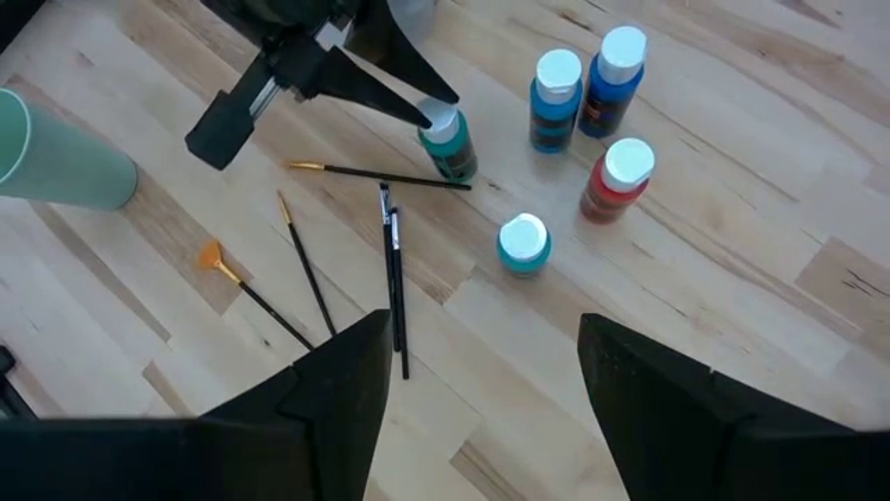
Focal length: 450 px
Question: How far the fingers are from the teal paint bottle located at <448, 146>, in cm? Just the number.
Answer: 20.6

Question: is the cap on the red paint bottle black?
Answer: No, the red bottle's cap is white.

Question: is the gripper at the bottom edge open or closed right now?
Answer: open

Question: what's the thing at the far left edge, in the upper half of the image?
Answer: a pale green cup

